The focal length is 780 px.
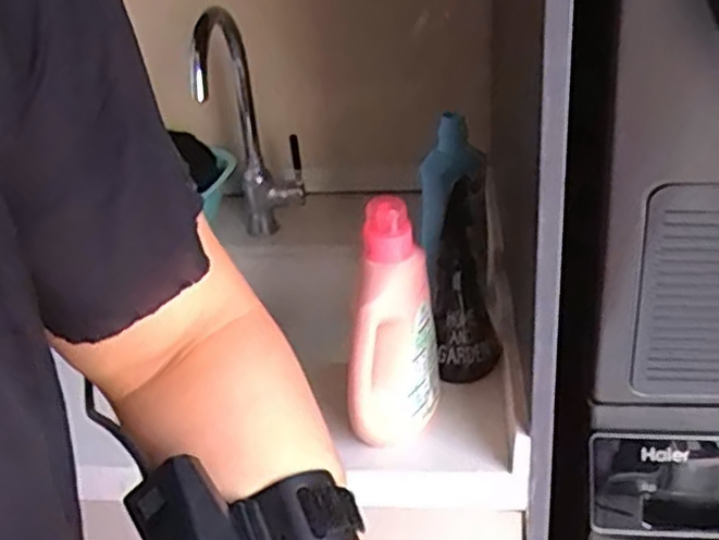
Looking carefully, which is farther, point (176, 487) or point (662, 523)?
point (662, 523)

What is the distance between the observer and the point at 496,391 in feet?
2.69

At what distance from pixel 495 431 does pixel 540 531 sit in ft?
0.34

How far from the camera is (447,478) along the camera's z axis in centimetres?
72.4

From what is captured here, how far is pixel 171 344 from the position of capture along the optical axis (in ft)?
1.16

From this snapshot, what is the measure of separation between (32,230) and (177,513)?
12.3 cm

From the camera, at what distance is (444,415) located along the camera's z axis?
804 mm

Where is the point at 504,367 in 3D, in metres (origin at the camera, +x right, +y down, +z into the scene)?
(0.153, 0.103, 0.821)

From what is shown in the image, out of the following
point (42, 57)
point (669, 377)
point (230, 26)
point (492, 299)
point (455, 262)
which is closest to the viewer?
point (42, 57)

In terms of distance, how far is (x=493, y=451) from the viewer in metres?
0.76

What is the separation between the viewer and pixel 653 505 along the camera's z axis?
706 mm

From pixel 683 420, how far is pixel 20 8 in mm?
627

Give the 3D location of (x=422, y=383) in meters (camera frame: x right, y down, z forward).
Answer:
(0.061, 0.110, 0.751)

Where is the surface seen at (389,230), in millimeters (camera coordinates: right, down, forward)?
(27, -35, 689)

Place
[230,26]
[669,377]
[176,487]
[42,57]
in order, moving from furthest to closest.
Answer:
[230,26] → [669,377] → [176,487] → [42,57]

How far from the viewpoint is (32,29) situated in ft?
0.75

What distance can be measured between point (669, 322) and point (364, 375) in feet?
0.87

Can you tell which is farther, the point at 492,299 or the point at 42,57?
the point at 492,299

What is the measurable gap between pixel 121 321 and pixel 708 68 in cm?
42.8

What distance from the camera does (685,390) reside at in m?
0.66

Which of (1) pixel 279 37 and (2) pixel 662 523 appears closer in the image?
(2) pixel 662 523

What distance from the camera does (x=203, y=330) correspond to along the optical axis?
0.36 metres
